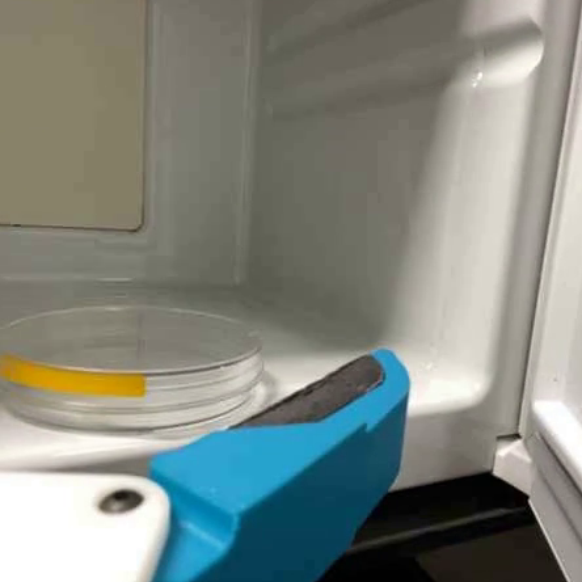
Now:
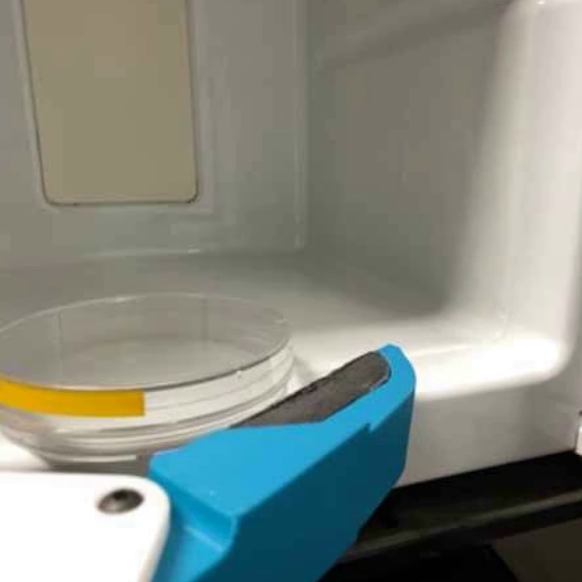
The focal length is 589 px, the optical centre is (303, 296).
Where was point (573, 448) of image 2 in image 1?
[490, 470]
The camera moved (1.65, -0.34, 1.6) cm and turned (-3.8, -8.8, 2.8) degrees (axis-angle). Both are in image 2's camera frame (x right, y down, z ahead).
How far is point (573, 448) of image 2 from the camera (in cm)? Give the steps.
Match in image 1: (490, 470)
Lens distortion: small
Corrected for the turn = (490, 470) rotated by (3.8, 8.8, -2.8) degrees = (599, 426)
Shift in x = 599 - 573 = 26 px
Pixels from centre = 599 - 303 = 296 px
Depth = (focal length × move right - pixels from centre × move ahead) / shift = (589 × 1.65 - 296 × 1.6) / 26 = (971.85 - 473.6) / 26 = 498.25 / 26 = 19.2 cm
